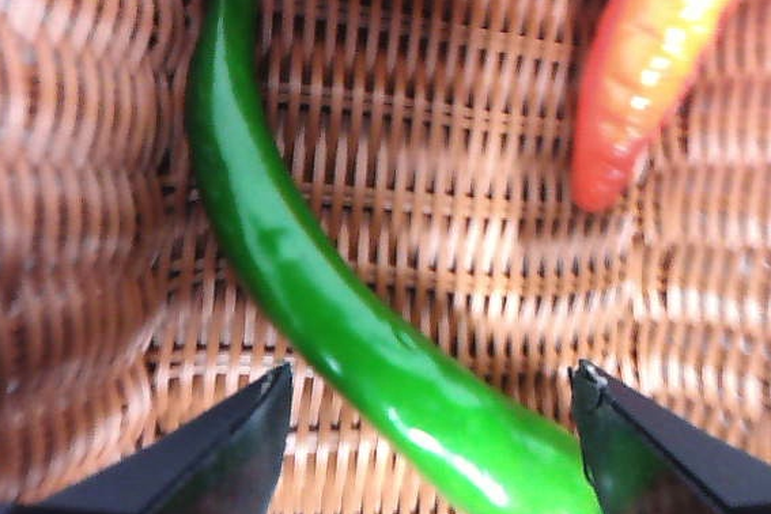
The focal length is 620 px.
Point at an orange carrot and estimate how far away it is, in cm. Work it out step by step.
Location: (657, 45)
Edges: (597, 32), (694, 78)
Apparent span = sqrt((694 - 597)**2 + (78 - 32)**2) = 107 px
True span ~ 2.7 cm
Depth = focal length * true span / apparent span = 620 * 2.7 / 107 = 15.6 cm
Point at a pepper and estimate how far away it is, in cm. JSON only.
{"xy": [346, 325], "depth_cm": 13.6}
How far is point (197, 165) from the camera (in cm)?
13.8
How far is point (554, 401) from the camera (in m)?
0.179
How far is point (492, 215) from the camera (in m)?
0.171
